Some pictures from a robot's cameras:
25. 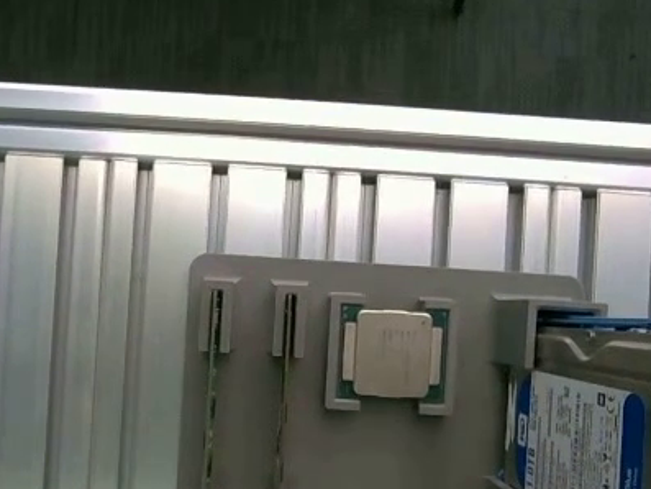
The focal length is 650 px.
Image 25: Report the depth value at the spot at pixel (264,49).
around 1234 mm

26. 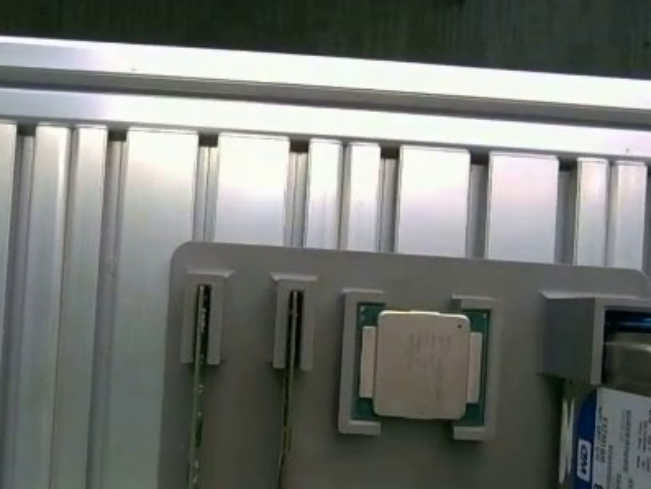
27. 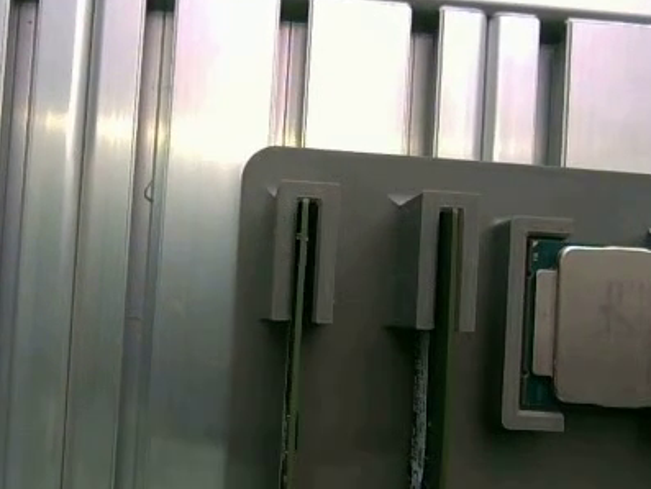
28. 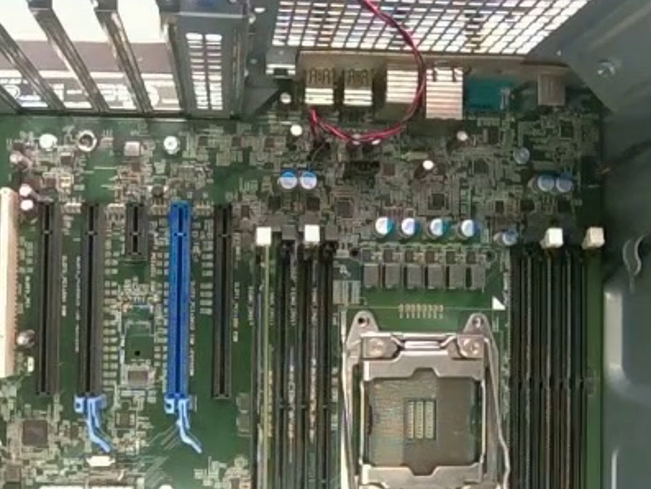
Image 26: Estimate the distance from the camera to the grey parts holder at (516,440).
around 280 mm

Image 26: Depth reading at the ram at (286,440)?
around 256 mm

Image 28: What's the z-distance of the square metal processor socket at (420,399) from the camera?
around 311 mm

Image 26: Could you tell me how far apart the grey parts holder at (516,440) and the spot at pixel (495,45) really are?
around 1078 mm

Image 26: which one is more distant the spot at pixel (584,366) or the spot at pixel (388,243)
the spot at pixel (388,243)

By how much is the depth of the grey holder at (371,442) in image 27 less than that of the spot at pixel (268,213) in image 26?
102 mm

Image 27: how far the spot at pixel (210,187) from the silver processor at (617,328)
around 119 mm

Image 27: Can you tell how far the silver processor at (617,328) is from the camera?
around 182 mm

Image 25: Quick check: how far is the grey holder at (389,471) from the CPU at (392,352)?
around 64 mm

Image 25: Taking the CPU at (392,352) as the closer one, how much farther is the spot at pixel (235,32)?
around 905 mm

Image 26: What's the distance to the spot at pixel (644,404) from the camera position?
around 224 mm

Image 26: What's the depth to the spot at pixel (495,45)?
around 1238 mm

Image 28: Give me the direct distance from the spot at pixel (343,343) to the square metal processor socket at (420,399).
around 46 mm

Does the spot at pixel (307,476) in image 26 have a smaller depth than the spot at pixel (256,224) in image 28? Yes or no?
yes

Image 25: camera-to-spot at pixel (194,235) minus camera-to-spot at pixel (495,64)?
around -959 mm

